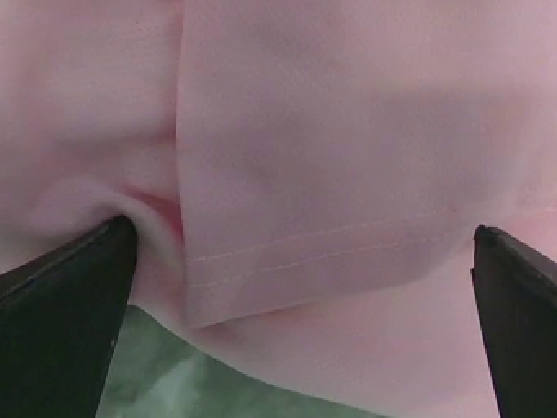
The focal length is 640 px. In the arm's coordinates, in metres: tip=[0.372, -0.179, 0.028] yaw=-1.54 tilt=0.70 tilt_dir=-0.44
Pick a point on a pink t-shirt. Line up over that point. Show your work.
Pink t-shirt: at (314, 22)
Spot straight below the gripper: (283, 219)
Gap right in the picture ≈ 0.007 m
Gap up in the picture ≈ 0.048 m
Picture right, in the arm's axes = (cos(yaw), sin(yaw)) = (cos(-1.54), sin(-1.54)) = (0.031, -1.000)
Picture up, in the arm's axes = (-sin(yaw), cos(yaw)) = (1.000, 0.031)
Move = gap right × picture right + gap up × picture up = 0.007 × (0.031, -1.000) + 0.048 × (1.000, 0.031) = (0.048, -0.006) m
Goal = tip + move = (0.372, -0.179) + (0.048, -0.006) = (0.420, -0.185) m
Length of the move = √(0.048² + (-0.006)²) = 0.048 m
Lined up before moving (within 0.02 m)? 0.048 ≥ 0.02, so no
